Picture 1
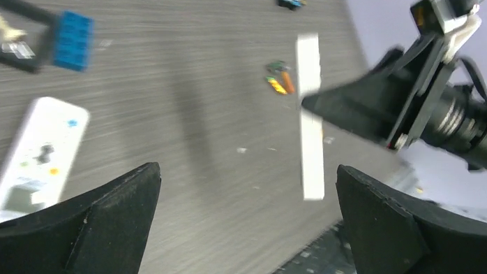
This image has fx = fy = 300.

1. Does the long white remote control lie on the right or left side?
left
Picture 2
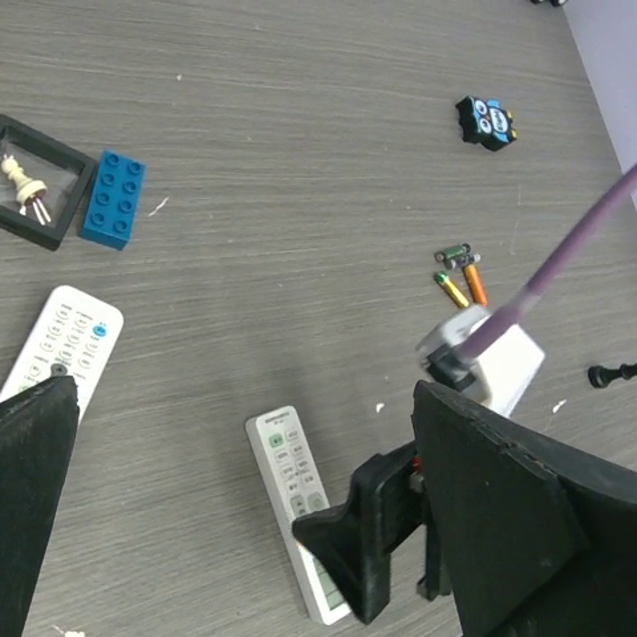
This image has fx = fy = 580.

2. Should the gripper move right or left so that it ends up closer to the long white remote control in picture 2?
left
